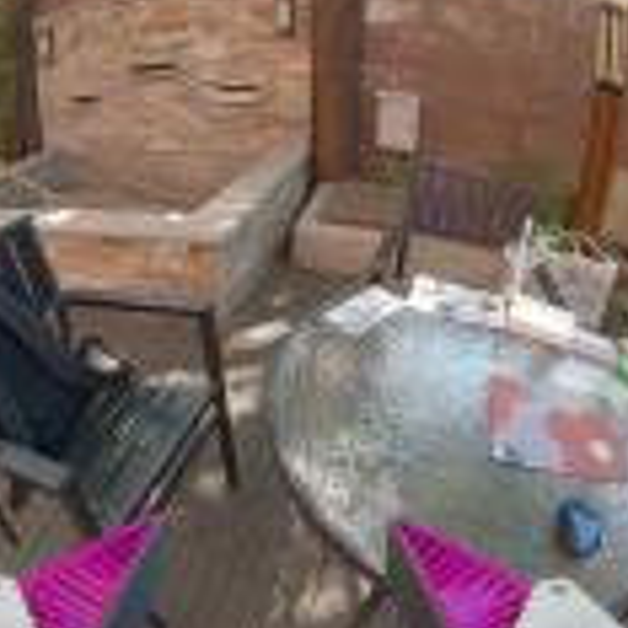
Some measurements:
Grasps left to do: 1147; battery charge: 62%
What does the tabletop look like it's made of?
The tabletop looks like it's made of textured glass.

Which sits in front relative to the camera, the black chair @ (61, 389) or the raised stone bed @ (126, 217)? Tell me briefly.
the black chair

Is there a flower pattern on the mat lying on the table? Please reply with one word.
Yes

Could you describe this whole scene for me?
This is an outdoor patio with a wooden deck, a round glass-topped table and dark slatted chairs. A floral mat, a blue object and some papers and other items lie on the table, and stone-faced walls stand behind it. Two bright magenta gripper fingers reach in from the bottom edge.

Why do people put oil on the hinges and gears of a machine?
Oil reduces friction, so the moving parts slide smoothly and wear out more slowly.

Between the point at (83, 625) and the point at (496, 34), what's closest to the camera? Tell me briefly.
Going with the point at (83, 625).

I need the actual distance from the black chair @ (61, 389) to the point at (83, 625), not the on-screen one. Measure in feet. Answer in a sentence.
The distance is about 3.5 ft.

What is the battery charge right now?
62% charge

What's the depth to the brick wall @ (480, 50), in feet? Tell me briefly.
Estimated at 9.8 ft.

